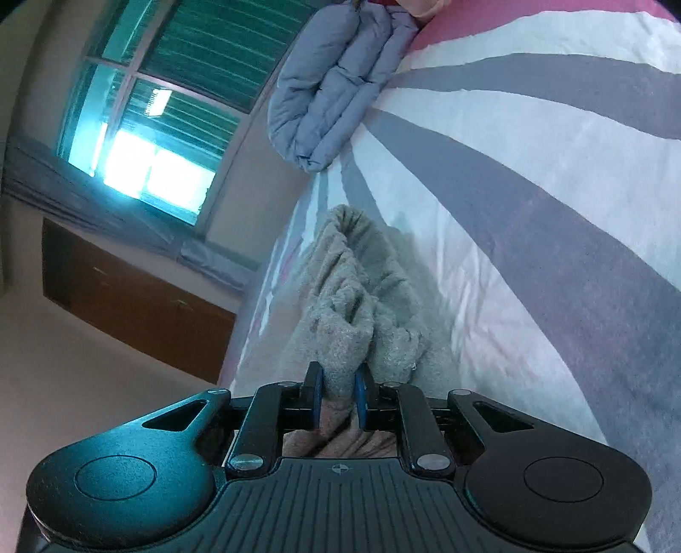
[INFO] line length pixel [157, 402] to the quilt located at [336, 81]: 2431 millimeters
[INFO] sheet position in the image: [531, 212]
